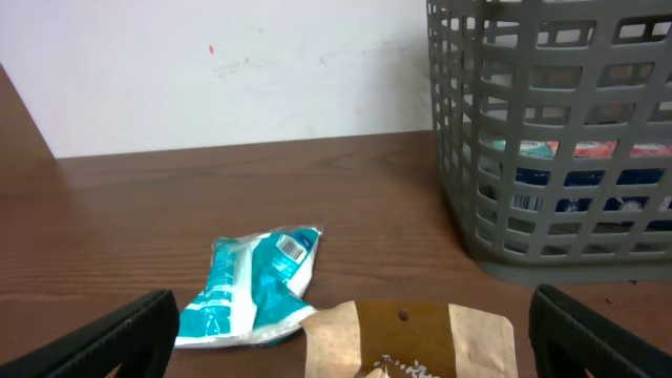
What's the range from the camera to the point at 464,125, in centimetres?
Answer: 26.9 centimetres
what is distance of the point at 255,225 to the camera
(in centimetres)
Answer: 41.2 centimetres
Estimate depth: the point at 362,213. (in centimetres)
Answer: 41.6 centimetres
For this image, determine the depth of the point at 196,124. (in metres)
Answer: 0.615 metres
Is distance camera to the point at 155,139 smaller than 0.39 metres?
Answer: no
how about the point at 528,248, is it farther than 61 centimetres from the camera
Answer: no
